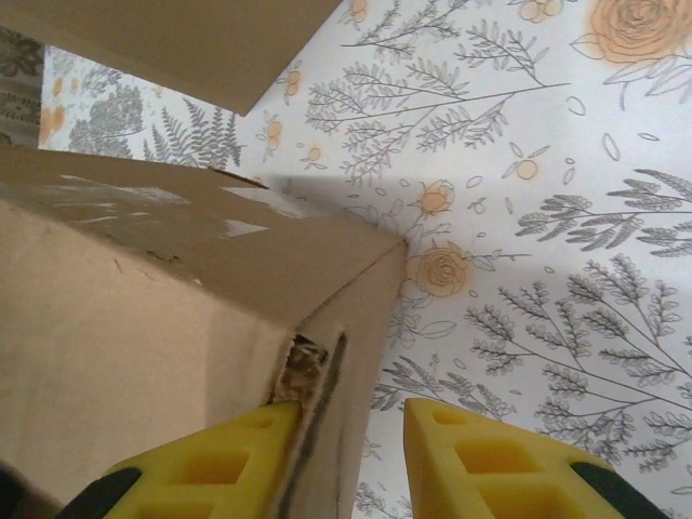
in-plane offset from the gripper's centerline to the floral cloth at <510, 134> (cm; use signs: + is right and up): [+7.9, +4.0]
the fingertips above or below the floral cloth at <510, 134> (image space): below
